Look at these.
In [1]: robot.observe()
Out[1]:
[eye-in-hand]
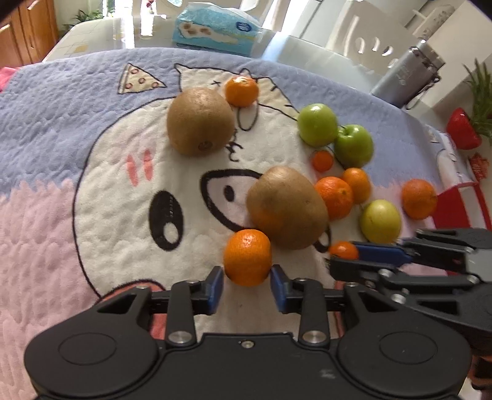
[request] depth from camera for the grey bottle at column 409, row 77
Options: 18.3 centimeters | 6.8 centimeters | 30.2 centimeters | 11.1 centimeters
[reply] 30.2 centimeters
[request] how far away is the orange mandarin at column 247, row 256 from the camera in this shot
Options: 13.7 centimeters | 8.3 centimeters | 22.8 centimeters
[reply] 13.7 centimeters
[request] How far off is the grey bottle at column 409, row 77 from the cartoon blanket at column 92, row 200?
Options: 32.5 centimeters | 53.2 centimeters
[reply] 53.2 centimeters
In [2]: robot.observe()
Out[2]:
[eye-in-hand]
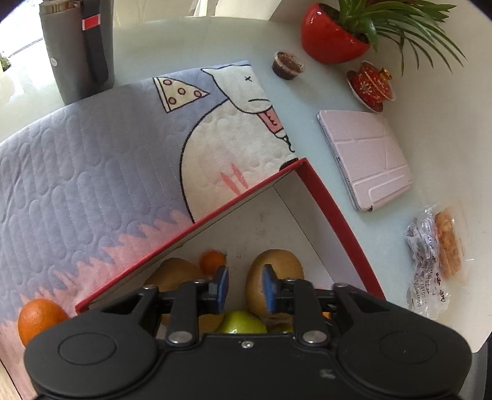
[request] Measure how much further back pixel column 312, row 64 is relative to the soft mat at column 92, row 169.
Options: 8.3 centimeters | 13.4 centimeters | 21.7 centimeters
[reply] 21.7 centimeters
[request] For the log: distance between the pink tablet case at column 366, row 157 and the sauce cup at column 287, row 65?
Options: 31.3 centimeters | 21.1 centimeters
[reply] 21.1 centimeters
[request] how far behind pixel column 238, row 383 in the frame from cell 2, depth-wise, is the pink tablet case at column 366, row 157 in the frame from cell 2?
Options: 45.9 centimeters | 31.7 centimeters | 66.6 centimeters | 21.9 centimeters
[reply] 31.7 centimeters
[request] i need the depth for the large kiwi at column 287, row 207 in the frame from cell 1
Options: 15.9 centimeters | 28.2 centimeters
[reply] 15.9 centimeters
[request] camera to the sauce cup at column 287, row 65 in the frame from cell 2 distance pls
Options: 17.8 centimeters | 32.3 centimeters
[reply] 32.3 centimeters
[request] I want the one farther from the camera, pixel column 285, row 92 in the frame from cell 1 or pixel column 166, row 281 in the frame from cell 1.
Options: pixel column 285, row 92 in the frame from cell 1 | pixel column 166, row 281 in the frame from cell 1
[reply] pixel column 285, row 92 in the frame from cell 1
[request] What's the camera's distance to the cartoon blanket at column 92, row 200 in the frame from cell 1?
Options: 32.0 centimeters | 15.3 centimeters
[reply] 15.3 centimeters
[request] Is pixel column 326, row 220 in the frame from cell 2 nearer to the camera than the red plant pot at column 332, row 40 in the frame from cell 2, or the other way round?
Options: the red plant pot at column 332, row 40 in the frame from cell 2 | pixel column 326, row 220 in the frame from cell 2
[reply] pixel column 326, row 220 in the frame from cell 2
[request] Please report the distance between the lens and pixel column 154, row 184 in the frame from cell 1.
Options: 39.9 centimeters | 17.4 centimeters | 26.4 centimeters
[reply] 17.4 centimeters
